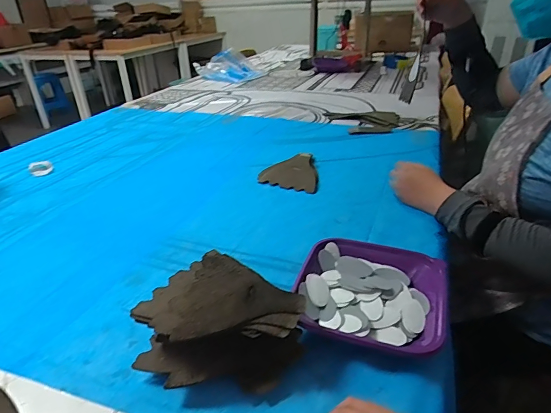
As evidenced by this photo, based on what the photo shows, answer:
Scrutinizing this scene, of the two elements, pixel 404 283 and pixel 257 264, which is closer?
pixel 404 283

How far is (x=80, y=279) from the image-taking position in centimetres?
57.7

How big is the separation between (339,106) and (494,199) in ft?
2.588

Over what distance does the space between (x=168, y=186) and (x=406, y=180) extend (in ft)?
1.633

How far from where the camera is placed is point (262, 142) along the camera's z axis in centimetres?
102.4

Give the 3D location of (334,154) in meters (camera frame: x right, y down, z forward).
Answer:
(0.148, -0.131, 0.958)

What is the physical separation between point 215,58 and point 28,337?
5.481 ft

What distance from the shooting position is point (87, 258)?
0.617 m

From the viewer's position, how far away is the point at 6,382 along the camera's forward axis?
408mm

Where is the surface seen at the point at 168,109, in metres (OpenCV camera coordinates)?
(-0.391, -0.355, 1.384)

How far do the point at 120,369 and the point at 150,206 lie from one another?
0.371m

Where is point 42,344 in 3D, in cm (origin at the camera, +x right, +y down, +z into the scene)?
(-29.1, 17.2, 46.9)

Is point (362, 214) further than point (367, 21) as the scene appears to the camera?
No

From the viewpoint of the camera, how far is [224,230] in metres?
0.680

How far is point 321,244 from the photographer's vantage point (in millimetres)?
561

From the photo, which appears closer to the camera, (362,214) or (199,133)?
(362,214)

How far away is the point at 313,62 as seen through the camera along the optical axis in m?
1.907

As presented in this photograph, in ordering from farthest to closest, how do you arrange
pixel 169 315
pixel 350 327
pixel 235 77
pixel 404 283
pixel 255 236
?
pixel 235 77, pixel 255 236, pixel 404 283, pixel 350 327, pixel 169 315

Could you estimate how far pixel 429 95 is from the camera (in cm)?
145.6

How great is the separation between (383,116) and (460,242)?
64.7 centimetres

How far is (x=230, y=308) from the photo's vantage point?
0.401 meters

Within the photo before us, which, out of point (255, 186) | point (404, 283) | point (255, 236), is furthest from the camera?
point (255, 186)

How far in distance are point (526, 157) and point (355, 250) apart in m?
0.334
